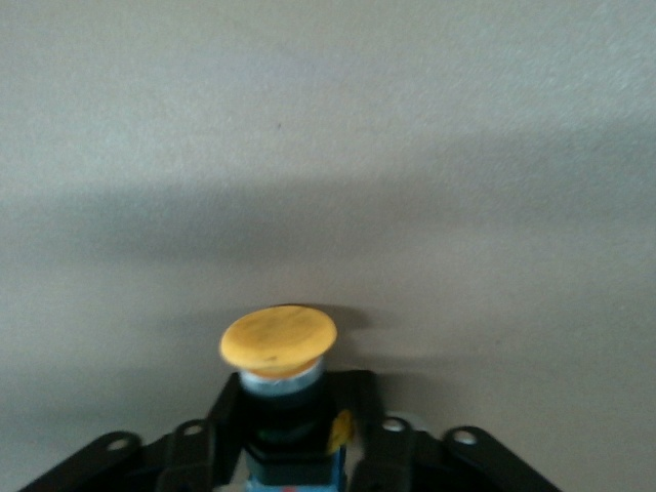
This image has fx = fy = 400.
- camera depth of pixel (144, 472): 4 inches
- distance camera to the button near (282, 384): 5 inches
- front-most of pixel (1, 292), pixel (437, 229): pixel (437, 229)
- pixel (596, 256) distance from viewpoint: 5 inches
- sensor-to-pixel (233, 142) distance: 5 inches
- distance between the button near (282, 384) and pixel (150, 215): 3 inches
- 3D distance between pixel (262, 454) and pixel (437, 229): 4 inches
- straight-line distance pixel (1, 292) to pixel (233, 142): 5 inches
